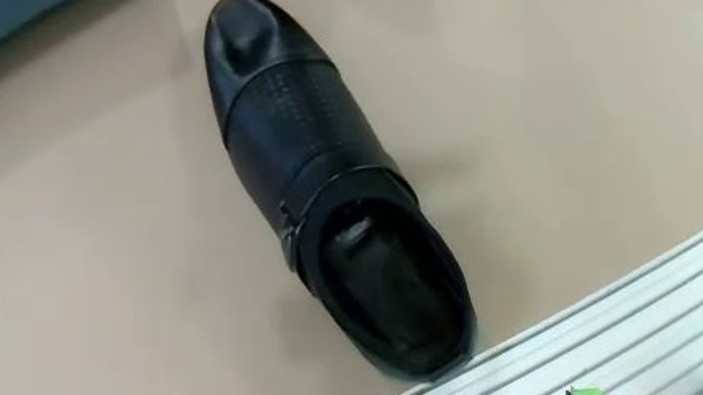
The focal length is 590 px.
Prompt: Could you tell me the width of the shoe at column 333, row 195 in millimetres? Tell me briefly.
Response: Just about 75 millimetres.

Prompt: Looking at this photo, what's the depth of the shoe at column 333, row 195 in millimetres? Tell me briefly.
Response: Roughly 294 millimetres from the viewpoint.

